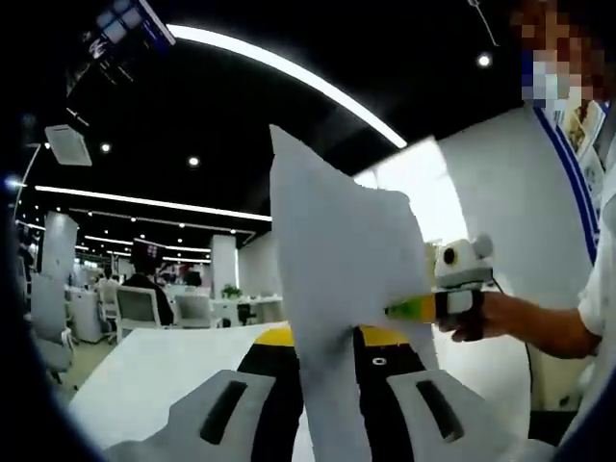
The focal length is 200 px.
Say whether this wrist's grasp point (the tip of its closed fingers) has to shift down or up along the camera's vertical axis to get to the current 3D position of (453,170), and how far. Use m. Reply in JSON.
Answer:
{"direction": "up", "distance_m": 0.836}

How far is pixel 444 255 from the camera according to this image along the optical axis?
0.841 feet

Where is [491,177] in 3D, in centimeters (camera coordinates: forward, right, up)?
(178.3, 197.9, 64.9)

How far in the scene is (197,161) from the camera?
86.98 inches

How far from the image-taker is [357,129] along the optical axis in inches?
106.22

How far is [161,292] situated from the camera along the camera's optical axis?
49.29 inches

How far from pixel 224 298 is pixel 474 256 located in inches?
152.41

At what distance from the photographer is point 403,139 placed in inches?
90.74

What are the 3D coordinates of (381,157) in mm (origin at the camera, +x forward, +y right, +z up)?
(3065, 889, 1203)

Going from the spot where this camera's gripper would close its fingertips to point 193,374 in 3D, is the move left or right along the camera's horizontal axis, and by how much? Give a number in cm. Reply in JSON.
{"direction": "left", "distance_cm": 30.9}

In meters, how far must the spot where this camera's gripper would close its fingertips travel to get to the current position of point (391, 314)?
0.099

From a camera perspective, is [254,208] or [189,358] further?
[254,208]

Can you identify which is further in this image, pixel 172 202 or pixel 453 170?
pixel 172 202

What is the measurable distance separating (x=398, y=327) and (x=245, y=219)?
5.711 metres

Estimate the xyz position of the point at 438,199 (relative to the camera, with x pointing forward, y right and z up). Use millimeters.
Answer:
(2341, 1452, 414)

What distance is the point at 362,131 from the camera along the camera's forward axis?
8.963ft

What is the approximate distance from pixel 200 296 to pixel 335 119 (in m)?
2.831

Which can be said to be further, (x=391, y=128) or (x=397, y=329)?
(x=391, y=128)

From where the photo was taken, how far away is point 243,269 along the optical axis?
270.71 inches

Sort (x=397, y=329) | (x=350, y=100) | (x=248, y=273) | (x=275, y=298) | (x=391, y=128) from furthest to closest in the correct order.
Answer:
1. (x=248, y=273)
2. (x=275, y=298)
3. (x=391, y=128)
4. (x=350, y=100)
5. (x=397, y=329)

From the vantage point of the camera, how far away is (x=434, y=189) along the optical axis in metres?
2.388

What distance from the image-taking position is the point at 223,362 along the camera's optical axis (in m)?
0.425

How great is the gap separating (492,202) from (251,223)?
5608 mm

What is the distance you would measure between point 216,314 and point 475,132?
4.489 m

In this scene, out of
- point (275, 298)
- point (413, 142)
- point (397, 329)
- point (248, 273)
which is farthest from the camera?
point (248, 273)

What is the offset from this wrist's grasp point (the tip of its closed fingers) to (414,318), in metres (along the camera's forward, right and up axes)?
(0.060, 0.094, -0.040)

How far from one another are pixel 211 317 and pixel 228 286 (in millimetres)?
1477
